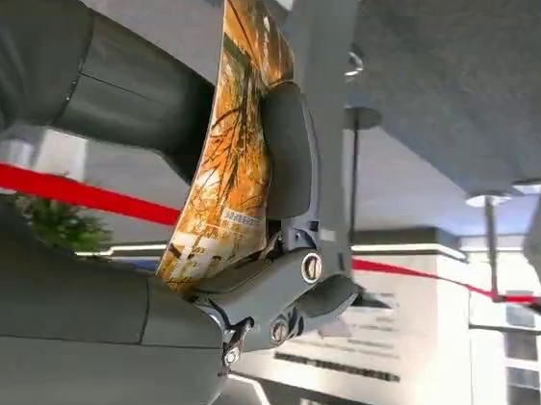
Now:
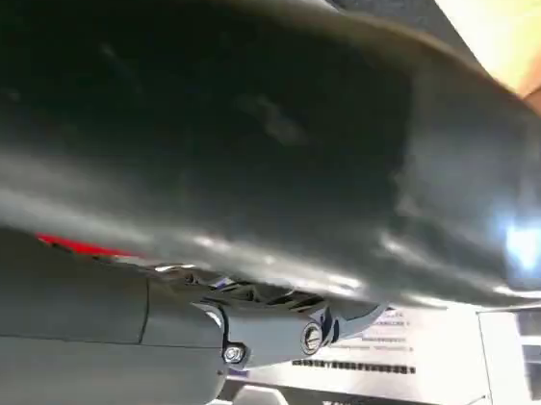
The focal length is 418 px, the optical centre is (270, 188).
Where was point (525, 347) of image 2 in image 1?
[509, 369]
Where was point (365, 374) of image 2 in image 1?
[348, 377]
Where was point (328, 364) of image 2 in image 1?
[311, 362]
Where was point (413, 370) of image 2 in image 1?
[397, 379]
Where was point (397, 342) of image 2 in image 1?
[383, 348]
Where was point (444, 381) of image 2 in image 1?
[427, 393]
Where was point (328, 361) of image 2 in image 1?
[312, 359]
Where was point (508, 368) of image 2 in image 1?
[490, 390]
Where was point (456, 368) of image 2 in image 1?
[442, 382]
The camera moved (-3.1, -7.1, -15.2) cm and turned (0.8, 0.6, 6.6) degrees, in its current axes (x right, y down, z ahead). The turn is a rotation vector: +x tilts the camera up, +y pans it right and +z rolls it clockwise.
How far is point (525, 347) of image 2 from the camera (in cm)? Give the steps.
In image 1: (509, 369)
Lens distortion: small
Corrected for the turn = (509, 369) rotated by (-0.8, -0.6, -6.6) degrees = (524, 346)
Disparity in x = 524 - 525 = -1 px, too small to triangulate
Depth ≈ 527.1 cm
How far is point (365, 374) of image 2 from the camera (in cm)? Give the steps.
In image 1: (348, 377)
Lens distortion: small
Corrected for the turn = (348, 377) rotated by (-0.8, -0.6, -6.6) degrees = (366, 374)
Disparity in x = 366 - 365 = 1 px, too small to triangulate
Depth ≈ 546.0 cm
